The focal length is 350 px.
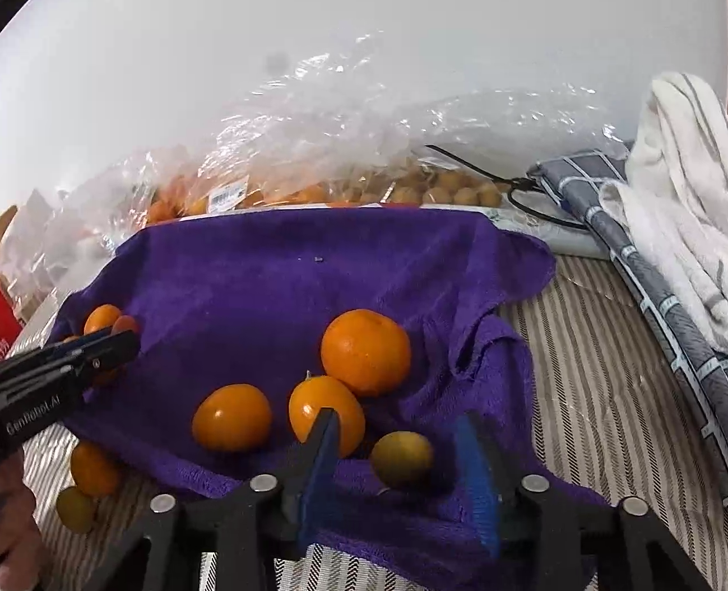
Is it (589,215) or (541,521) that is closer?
(541,521)

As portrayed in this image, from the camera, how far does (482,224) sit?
218 millimetres

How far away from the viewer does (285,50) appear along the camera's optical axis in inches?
12.47

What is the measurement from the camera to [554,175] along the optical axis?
237mm

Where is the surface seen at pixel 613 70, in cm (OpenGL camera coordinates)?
(24.1, 24.2, -22.5)

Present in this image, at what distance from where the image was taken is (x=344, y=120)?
1.027 ft

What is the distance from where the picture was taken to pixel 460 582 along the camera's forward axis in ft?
0.287

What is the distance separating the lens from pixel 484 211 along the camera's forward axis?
252mm

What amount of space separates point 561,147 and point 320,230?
8.62 inches

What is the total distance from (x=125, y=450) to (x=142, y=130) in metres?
0.500

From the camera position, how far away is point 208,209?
13.74 inches

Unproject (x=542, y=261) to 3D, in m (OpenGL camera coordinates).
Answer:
(0.118, 0.025, -0.208)

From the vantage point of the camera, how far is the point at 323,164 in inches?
12.51

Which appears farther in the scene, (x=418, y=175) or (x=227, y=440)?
(x=418, y=175)

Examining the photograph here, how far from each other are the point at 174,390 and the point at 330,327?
0.372ft

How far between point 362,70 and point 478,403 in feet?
0.987

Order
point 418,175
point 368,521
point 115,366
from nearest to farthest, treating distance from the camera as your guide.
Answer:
point 368,521 < point 115,366 < point 418,175

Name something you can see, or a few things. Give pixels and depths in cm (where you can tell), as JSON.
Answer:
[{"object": "yellow-green fruit", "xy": [402, 457], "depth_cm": 11.8}, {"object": "grey checked cloth", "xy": [700, 340]}, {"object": "white towel", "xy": [717, 261]}]
